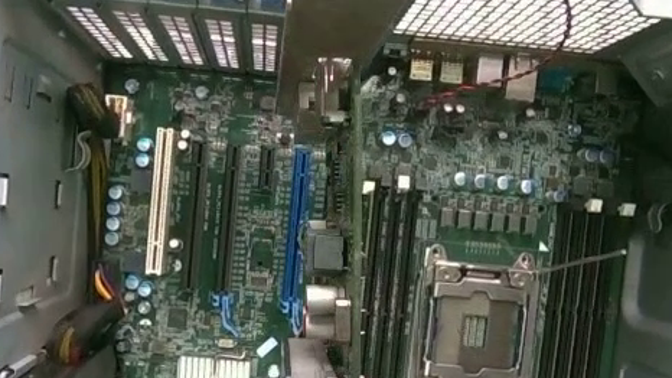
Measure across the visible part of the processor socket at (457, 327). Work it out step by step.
Physical size ≈ 7.6 cm
Endpoints: (413, 325), (534, 333)
Apparent size = √((534 − 413)² + (333 − 325)²) = 121 px
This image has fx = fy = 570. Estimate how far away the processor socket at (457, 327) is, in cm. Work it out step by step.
Depth = focal length × physical size ÷ apparent size = 570 × 7.6 ÷ 121 = 35.8 cm
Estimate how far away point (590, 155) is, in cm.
34.4
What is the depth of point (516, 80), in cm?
31.5
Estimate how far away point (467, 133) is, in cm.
34.5
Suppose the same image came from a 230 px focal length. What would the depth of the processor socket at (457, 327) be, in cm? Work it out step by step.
Depth = focal length × physical size ÷ apparent size = 230 × 7.6 ÷ 121 = 14.4 cm
